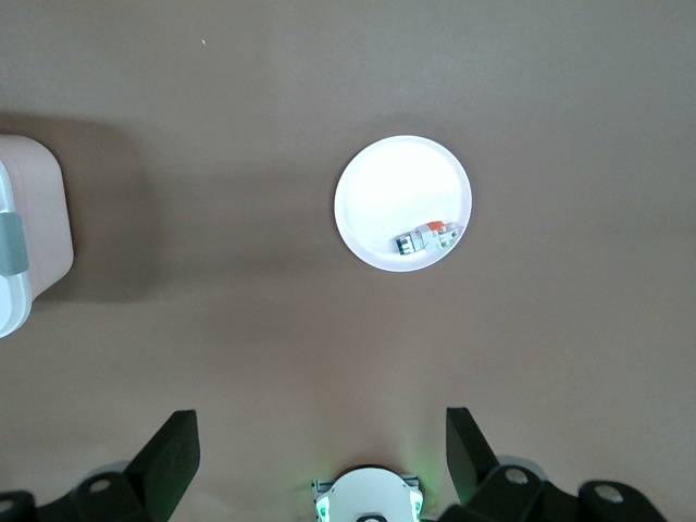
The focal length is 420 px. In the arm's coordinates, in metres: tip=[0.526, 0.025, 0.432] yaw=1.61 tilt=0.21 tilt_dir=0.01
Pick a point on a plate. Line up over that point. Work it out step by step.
Plate: pixel (405, 184)
Spot straight below the gripper: (340, 205)
Error right in the image ≈ 0.088 m
Error up in the image ≈ 0.027 m
Image right, in the arm's axes = (cos(yaw), sin(yaw)) = (cos(1.61), sin(1.61)) = (-0.039, 0.999)
Image up, in the arm's axes = (-sin(yaw), cos(yaw)) = (-0.999, -0.039)
Move = error right × image right + error up × image up = 0.088 × (-0.039, 0.999) + 0.027 × (-0.999, -0.039) = (-0.030, 0.087) m
Goal = tip + move = (0.526, 0.025) + (-0.030, 0.087) = (0.496, 0.112) m
Length of the move = √((-0.030)² + 0.087²) = 0.092 m
Lined up before moving (within 0.02 m)? 0.092 ≥ 0.02, so no
